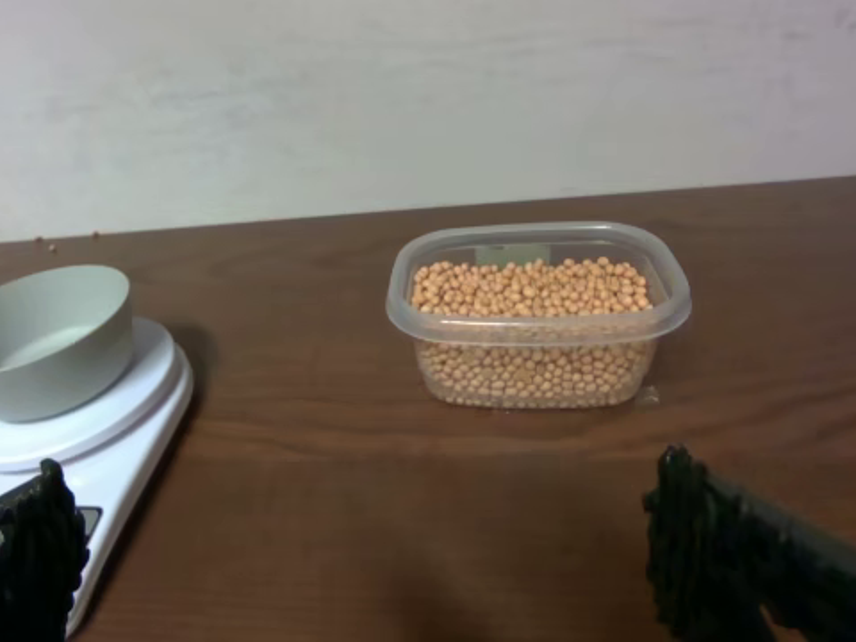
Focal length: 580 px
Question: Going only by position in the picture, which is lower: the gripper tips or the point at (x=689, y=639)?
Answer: the point at (x=689, y=639)

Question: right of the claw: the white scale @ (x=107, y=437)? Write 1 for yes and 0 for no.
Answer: 0

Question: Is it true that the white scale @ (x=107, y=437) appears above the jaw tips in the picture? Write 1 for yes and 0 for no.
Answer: 1

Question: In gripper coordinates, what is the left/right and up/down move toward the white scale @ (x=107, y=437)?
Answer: left by 13.9 centimetres / down by 12.4 centimetres

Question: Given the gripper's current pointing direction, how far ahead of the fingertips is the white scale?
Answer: 19.3 centimetres

